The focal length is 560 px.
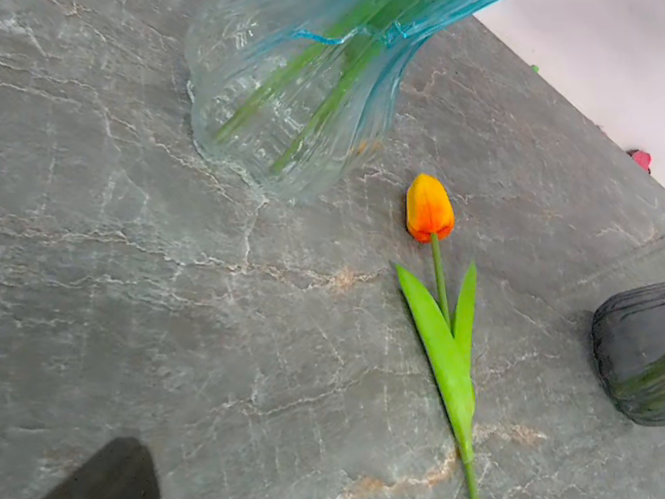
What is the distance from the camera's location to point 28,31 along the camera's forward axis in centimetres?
27.4

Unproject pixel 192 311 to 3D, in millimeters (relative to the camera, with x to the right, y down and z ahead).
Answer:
(-61, 24, 276)

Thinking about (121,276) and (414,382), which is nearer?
(121,276)

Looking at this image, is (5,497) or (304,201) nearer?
(5,497)

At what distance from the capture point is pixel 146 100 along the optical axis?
0.299 meters

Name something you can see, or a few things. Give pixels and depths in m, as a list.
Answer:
- orange tulip (429,208): 0.371 m
- teal-blue vase (384,2): 0.231 m

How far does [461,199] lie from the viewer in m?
0.439

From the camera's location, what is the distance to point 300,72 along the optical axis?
260 mm

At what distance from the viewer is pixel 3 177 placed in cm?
24.7

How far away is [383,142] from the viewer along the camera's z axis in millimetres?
405

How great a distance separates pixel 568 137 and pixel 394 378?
1.369 feet

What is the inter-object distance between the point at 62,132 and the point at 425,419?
0.235 metres

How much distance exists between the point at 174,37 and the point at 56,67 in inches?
2.76

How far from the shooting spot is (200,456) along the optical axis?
0.258 metres

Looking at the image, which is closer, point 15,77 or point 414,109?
point 15,77

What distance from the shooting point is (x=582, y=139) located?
2.106 ft

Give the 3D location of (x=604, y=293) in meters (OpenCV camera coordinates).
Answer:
(0.267, 0.040, 0.528)

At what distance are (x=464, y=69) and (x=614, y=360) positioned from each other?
28.0 centimetres
